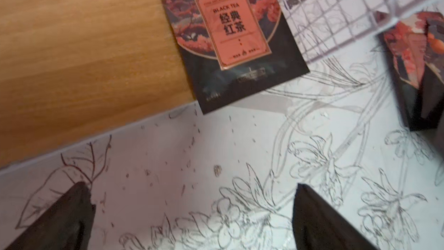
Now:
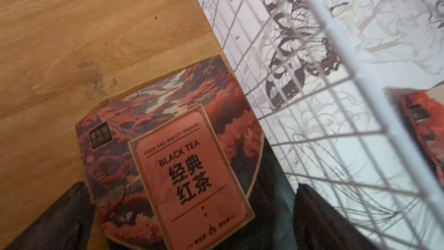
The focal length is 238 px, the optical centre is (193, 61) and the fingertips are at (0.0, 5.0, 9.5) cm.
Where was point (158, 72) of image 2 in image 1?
out of view
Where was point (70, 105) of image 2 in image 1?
out of view
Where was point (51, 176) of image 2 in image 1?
[141, 9]
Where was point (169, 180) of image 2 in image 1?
[219, 20]
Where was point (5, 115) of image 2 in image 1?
out of view
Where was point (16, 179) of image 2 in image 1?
[119, 6]
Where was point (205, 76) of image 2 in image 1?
out of view
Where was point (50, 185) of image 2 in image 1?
[141, 14]
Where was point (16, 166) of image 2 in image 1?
out of view
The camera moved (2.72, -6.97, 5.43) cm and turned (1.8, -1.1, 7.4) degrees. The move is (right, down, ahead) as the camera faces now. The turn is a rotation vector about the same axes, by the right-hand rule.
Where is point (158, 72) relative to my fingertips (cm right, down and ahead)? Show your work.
In image 1: out of view, so can't triangulate
Depth ≈ 12.5 cm
Right of the camera = (x - centre x) * depth / focal length = (158 - 193) * 12.5 / 238 = -1.8 cm
Down from the camera = (y - centre y) * depth / focal length = (72 - 61) * 12.5 / 238 = 0.6 cm
Offset = (right, down, depth) - fingertips = (-1.8, 0.6, 12.5) - (0.0, 5.0, 9.5) = (-1.8, -4.4, 3.0) cm
Is that point where the fingertips would close? no
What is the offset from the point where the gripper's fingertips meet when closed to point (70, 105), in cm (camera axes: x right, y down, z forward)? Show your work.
In image 1: out of view, so can't triangulate
Depth ≈ 11.4 cm
Right of the camera = (x - centre x) * depth / focal length = (70 - 193) * 11.4 / 238 = -5.9 cm
Down from the camera = (y - centre y) * depth / focal length = (105 - 61) * 11.4 / 238 = 2.1 cm
Offset = (right, down, depth) - fingertips = (-5.9, 2.1, 11.4) - (0.0, 5.0, 9.5) = (-5.9, -2.9, 1.9) cm
Is that point where the fingertips would close? no
